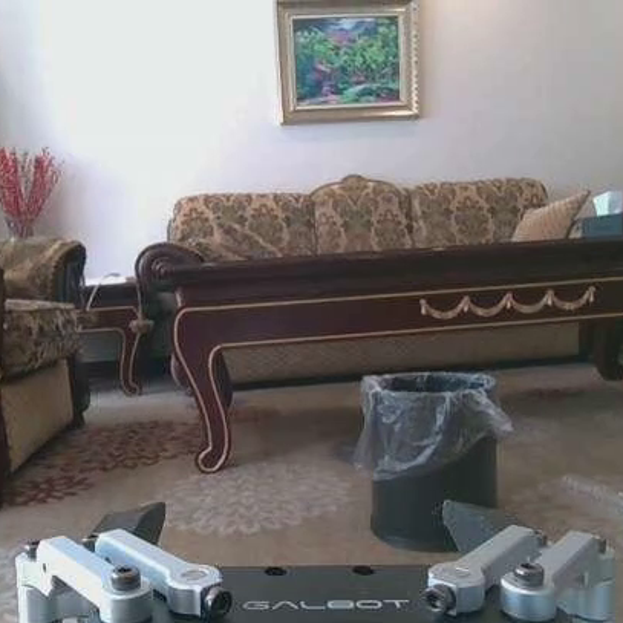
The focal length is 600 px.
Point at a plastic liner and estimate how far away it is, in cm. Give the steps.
Position in the image: (423, 417)
Opposite edges: (364, 429), (507, 416)
Apparent size = √((507 − 364)² + (429 − 416)²) = 144 px
Real size ≈ 22.0 cm
Distance from the camera = focal length × real size / apparent size = 600 × 22.0 / 144 = 91.7 cm
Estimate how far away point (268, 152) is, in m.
3.38
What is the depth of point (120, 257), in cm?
338.2
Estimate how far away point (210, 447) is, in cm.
147.4
